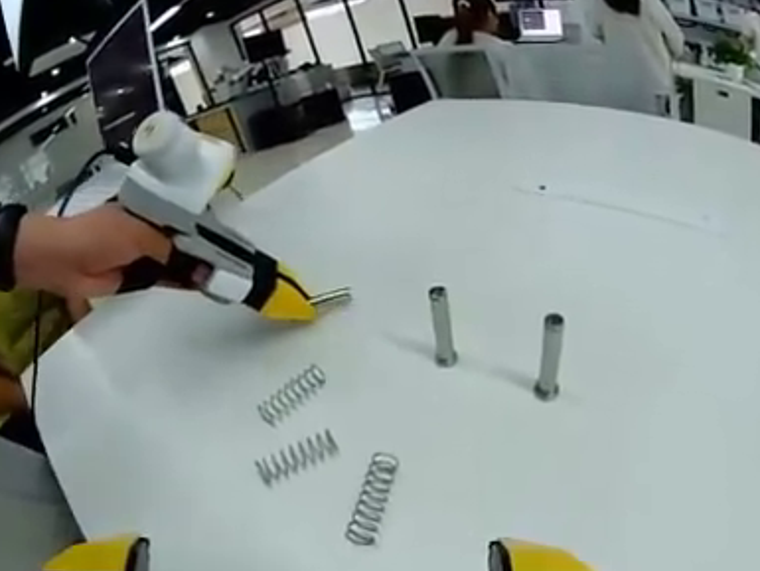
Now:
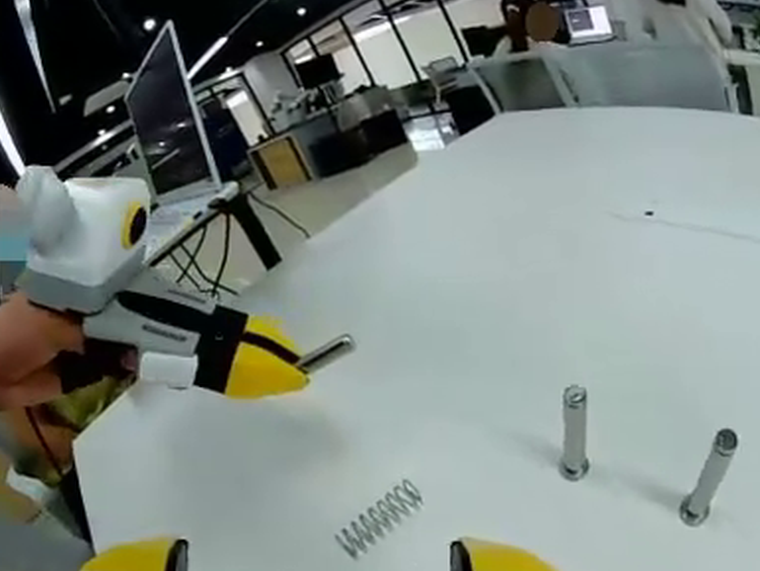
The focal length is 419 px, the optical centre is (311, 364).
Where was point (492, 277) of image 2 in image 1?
[396, 230]
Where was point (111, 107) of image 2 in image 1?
[56, 70]
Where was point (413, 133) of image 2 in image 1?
[352, 113]
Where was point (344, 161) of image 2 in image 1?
[280, 135]
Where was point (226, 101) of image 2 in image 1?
[169, 69]
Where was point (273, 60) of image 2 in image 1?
[221, 31]
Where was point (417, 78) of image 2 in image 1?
[362, 59]
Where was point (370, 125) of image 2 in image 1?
[310, 102]
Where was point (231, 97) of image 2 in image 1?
[175, 66]
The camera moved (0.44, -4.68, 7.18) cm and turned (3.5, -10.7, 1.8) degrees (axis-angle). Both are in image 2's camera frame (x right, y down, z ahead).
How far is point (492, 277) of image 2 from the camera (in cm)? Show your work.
Match in image 1: (396, 230)
Lens distortion: too large to triangulate
Depth by eye ≈ 35.4 cm
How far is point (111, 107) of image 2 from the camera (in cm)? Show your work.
Match in image 1: (56, 70)
Lens distortion: too large to triangulate
Depth by eye ≈ 458.7 cm
